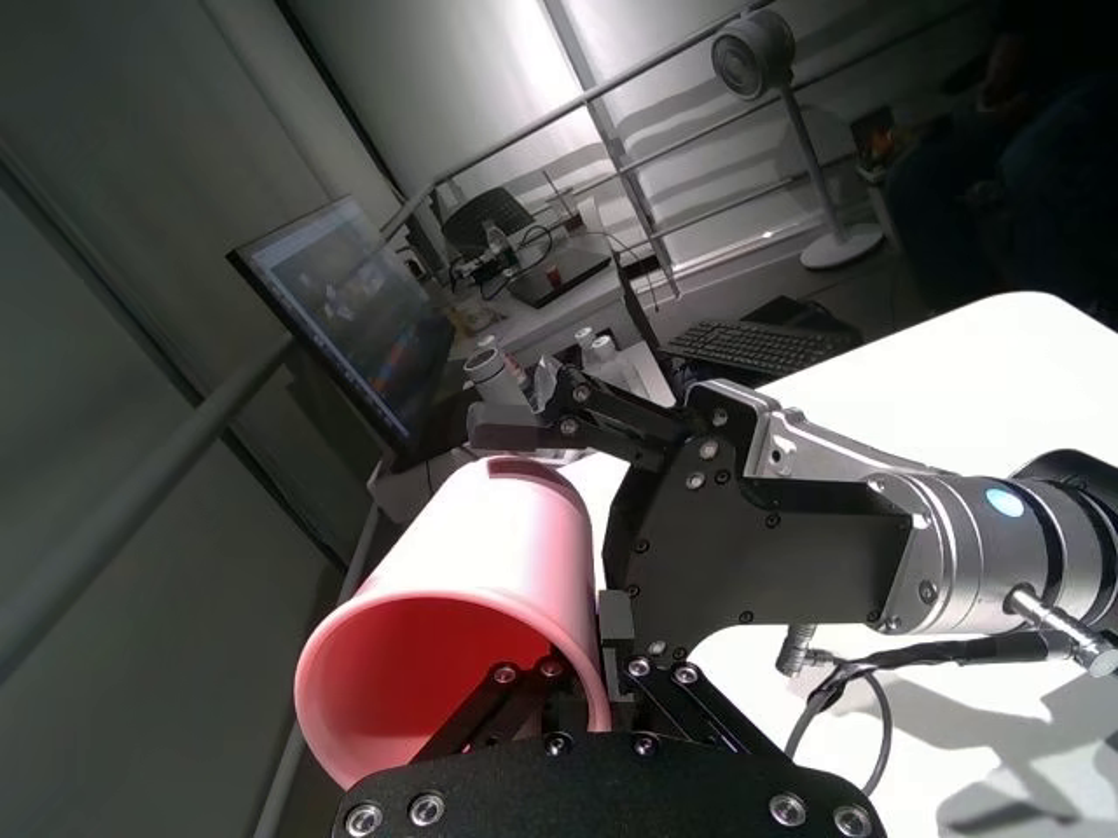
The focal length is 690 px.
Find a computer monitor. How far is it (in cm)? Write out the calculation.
Position in the image: (324, 271)
Edge pixels: (288, 226), (433, 394)
Size in pixels = √((433 - 288)² + (394 - 226)²) = 222 px
Actual size ≈ 35.9 cm
Depth = focal length × actual size / size in pixels = 690 × 35.9 / 222 = 111.6 cm
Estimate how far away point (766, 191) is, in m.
3.044
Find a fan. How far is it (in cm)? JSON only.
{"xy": [755, 44], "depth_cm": 223.2}
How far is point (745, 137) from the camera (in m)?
2.941
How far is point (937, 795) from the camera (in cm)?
34.7
